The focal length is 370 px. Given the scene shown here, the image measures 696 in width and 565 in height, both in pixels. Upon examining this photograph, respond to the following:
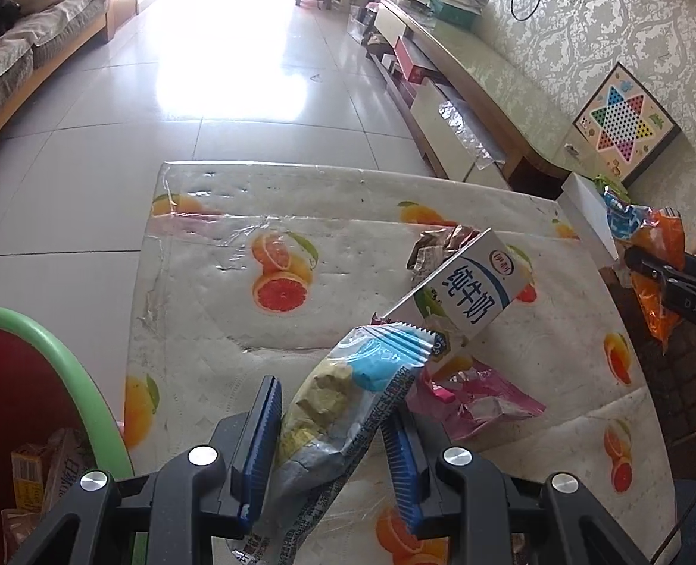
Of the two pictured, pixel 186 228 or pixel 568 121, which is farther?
pixel 568 121

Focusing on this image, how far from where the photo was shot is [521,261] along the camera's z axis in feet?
1.249

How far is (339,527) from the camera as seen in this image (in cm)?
18.9

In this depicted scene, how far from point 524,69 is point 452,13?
1.745 ft

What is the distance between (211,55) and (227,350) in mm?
1803

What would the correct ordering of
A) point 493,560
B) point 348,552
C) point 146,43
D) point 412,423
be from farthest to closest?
1. point 146,43
2. point 348,552
3. point 412,423
4. point 493,560

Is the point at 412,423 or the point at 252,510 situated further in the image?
the point at 412,423

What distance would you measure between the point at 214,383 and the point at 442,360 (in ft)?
0.495

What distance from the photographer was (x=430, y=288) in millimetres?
239

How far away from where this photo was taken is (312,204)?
13.45 inches

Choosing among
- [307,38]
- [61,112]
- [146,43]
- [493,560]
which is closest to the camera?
[493,560]

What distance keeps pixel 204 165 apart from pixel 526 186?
777mm

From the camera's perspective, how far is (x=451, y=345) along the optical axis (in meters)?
0.234

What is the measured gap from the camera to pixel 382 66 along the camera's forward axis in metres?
1.575

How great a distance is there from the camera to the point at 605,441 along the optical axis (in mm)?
271

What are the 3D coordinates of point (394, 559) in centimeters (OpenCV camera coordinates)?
(3.2, 17.6, 18.3)

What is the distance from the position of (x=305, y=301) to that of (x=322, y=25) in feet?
8.480

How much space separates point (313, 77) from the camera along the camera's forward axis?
4.946 ft

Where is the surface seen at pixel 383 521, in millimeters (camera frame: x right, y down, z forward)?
(24, 152, 197)

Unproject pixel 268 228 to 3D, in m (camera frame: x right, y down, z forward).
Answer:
(-0.068, -0.047, 0.310)

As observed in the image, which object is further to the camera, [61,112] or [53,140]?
[61,112]

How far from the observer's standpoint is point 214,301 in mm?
256

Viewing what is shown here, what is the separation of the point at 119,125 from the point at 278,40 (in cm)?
119.4
